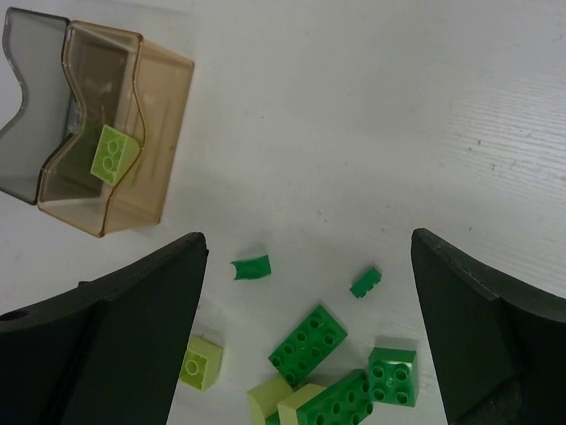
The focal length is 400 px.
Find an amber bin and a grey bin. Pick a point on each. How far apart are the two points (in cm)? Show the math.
Amber bin: pixel (160, 95), depth ≈ 33.3 cm
Grey bin: pixel (30, 125), depth ≈ 38.0 cm
Gap across the image ≈ 14.8 cm
Depth gap = 38.0 - 33.3 = 4.7 cm
Total distance = sqrt(gap across the image^2 + depth gap^2) = sqrt(14.8^2 + 4.7^2) = 15.5 cm
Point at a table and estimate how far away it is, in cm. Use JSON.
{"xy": [400, 65], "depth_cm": 28.2}
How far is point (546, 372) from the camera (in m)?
0.06
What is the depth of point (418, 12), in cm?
27.6
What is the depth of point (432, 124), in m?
0.28
